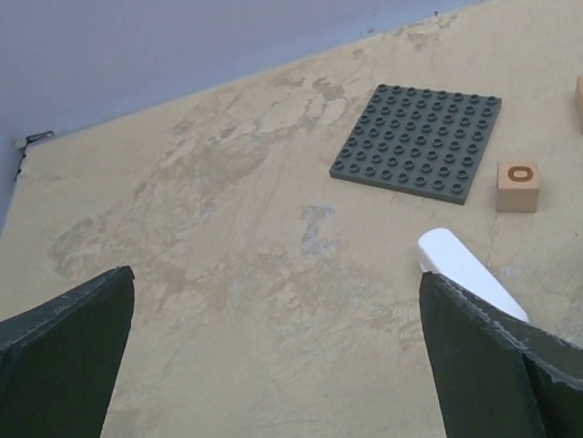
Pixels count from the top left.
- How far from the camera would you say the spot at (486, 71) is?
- about 0.511m
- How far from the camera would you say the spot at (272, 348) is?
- about 0.391m
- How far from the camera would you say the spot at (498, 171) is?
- about 0.395m
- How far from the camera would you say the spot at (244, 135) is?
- about 0.555m
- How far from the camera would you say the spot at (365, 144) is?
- about 0.481m
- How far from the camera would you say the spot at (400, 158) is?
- about 0.462m
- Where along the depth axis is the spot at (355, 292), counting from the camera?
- about 0.401m
